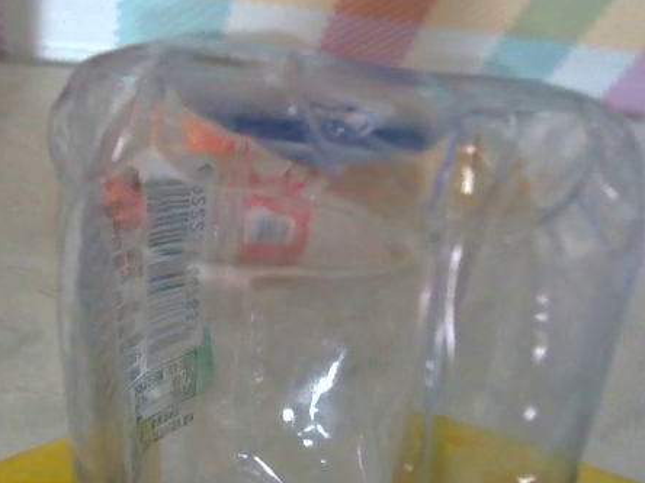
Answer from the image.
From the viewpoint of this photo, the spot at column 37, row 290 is 0.345 m away.
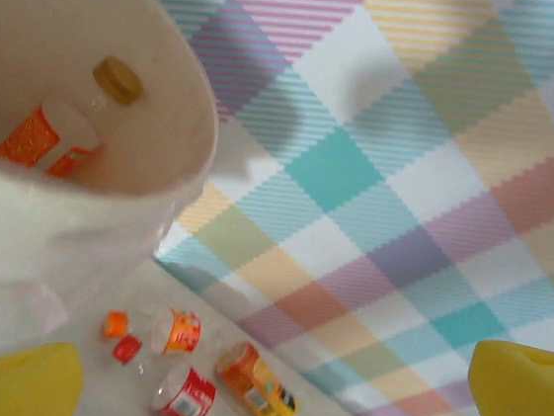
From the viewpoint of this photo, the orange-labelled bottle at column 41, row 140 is 0.332 m away.
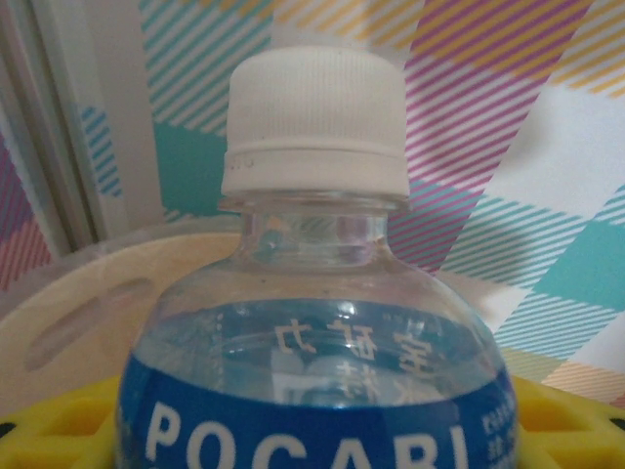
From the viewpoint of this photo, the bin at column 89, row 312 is 0.248 m away.
